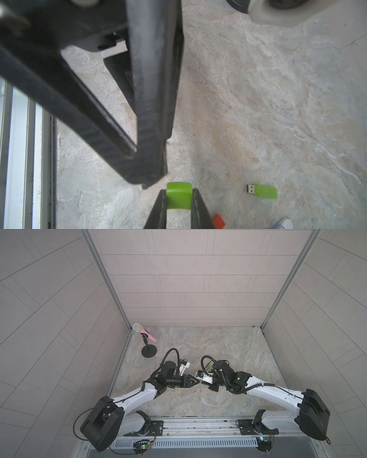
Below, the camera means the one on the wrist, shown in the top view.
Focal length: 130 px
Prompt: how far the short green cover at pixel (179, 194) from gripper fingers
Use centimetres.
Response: 1.5 centimetres.

